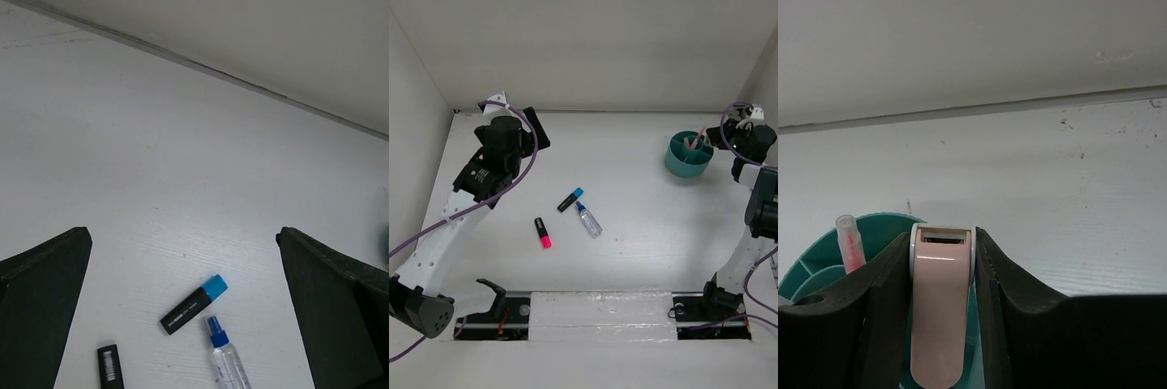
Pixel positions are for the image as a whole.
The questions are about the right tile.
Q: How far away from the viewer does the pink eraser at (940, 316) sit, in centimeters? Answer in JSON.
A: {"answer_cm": 12.5}
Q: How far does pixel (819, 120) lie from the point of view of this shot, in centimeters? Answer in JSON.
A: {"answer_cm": 47.1}
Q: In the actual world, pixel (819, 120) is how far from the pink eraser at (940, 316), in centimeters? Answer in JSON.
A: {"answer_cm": 44.0}
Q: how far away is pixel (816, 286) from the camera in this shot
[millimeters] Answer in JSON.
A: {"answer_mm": 181}
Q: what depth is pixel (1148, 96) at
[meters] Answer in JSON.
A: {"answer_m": 0.319}
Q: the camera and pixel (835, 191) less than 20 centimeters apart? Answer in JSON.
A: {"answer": false}
